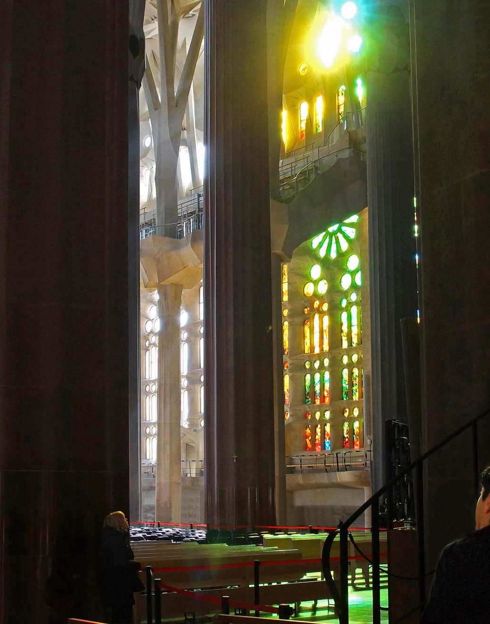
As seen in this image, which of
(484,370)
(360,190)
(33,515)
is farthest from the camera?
(360,190)

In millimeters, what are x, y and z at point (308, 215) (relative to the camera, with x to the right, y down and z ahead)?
(2115, -3231, 29792)

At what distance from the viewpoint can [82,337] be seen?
809 cm

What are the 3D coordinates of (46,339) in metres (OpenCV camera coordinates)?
(-1.77, 0.24, 7.92)

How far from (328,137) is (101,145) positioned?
92.5ft

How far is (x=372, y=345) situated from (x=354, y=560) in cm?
569

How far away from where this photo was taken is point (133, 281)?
83.8 feet

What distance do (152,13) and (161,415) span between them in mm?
18132

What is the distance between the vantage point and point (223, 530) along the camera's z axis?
1683 cm

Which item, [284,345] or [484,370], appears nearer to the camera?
[484,370]

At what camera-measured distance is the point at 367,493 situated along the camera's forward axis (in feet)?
99.1

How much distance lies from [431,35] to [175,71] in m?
33.6

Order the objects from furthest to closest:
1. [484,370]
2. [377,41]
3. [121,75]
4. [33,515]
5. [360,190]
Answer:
1. [360,190]
2. [377,41]
3. [121,75]
4. [33,515]
5. [484,370]

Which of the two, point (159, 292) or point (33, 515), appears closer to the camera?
point (33, 515)

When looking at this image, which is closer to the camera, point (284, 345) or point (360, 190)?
point (360, 190)

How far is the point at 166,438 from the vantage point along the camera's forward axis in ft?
122

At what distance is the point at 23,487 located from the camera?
25.1 feet

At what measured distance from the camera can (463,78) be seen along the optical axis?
6515 mm

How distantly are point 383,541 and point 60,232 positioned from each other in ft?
30.1

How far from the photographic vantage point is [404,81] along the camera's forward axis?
17237mm

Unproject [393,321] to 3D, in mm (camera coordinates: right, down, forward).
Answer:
(2769, 171, 16541)

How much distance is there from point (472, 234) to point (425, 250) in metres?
0.41

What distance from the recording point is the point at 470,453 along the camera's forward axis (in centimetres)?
596
